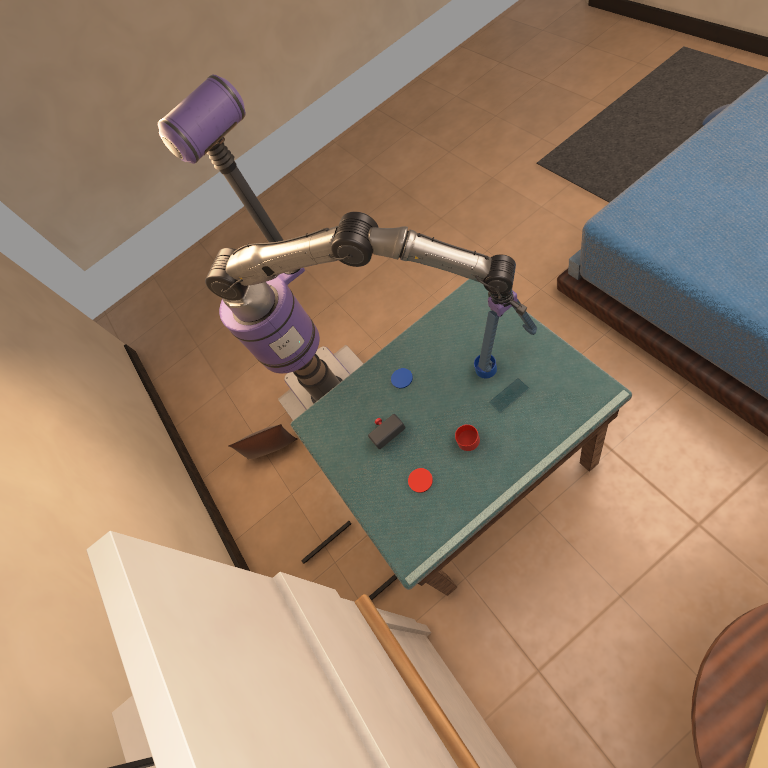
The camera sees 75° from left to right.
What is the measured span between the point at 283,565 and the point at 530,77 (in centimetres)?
377.6

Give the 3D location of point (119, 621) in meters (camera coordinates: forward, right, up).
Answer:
(0.610, -0.321, -0.288)

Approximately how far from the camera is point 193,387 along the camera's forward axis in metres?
3.253

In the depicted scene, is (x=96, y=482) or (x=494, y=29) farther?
(x=494, y=29)

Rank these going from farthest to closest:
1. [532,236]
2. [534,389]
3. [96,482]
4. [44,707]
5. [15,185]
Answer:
[15,185]
[532,236]
[96,482]
[534,389]
[44,707]

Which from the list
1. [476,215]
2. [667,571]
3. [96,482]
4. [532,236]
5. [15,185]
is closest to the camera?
[96,482]

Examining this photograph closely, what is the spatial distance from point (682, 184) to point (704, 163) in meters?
0.155

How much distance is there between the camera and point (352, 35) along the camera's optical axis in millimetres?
4241

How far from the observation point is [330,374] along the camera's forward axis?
2480 mm

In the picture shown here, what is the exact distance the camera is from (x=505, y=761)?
176.5cm

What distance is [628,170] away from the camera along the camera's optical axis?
306.1 centimetres

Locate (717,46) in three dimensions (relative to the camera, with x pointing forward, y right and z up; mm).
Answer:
(3352, 2225, 2252)

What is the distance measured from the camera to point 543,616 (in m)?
2.103

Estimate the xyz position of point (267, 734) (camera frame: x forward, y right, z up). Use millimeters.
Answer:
(658, -153, -459)

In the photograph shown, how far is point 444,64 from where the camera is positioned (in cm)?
412.8

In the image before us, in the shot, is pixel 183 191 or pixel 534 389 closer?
pixel 534 389

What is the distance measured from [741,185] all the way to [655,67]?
1803 mm

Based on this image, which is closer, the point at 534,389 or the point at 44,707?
the point at 44,707

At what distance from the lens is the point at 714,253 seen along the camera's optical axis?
81.98 inches

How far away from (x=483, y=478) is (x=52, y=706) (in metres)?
1.280

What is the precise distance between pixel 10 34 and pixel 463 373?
11.495ft

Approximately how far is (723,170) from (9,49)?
13.358ft

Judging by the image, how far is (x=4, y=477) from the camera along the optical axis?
1.501 metres
